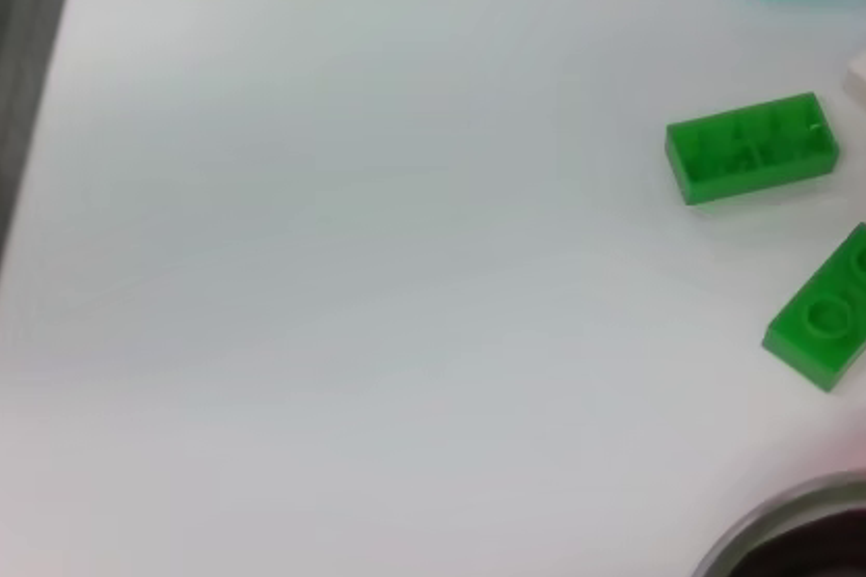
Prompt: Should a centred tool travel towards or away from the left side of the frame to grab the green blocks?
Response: Away from.

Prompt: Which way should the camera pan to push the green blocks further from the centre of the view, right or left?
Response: Left.

